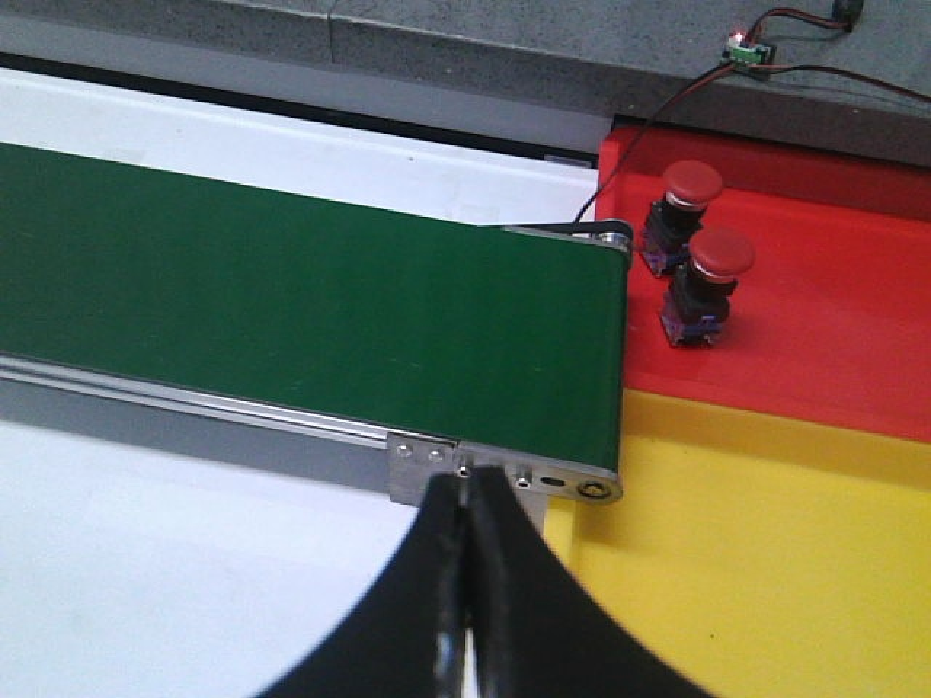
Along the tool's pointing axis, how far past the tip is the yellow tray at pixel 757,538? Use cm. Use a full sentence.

Counting only the direction the gripper points, the yellow tray at pixel 757,538 is ahead of the jaw tips by 23.0 centimeters.

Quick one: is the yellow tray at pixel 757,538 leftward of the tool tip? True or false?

false

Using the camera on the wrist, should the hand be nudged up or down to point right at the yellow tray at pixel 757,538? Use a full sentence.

The gripper, to aim squarely at the yellow tray at pixel 757,538, must move in the image down.

